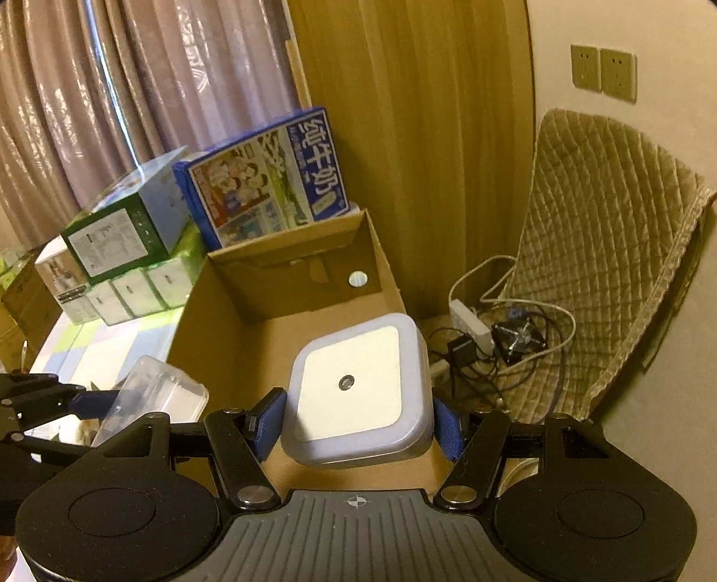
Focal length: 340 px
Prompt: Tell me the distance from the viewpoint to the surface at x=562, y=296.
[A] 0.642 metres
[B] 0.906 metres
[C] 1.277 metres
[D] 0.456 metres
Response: [A] 0.642 metres

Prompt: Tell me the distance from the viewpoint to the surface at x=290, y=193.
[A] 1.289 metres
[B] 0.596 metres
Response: [B] 0.596 metres

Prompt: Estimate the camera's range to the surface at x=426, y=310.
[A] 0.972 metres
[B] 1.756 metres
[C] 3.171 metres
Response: [A] 0.972 metres

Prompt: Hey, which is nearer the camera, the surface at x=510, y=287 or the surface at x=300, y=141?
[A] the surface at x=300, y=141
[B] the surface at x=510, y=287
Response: [A] the surface at x=300, y=141

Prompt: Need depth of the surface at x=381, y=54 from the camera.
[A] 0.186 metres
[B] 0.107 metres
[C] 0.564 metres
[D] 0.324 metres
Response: [C] 0.564 metres

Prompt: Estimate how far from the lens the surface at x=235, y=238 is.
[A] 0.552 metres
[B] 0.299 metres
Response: [A] 0.552 metres

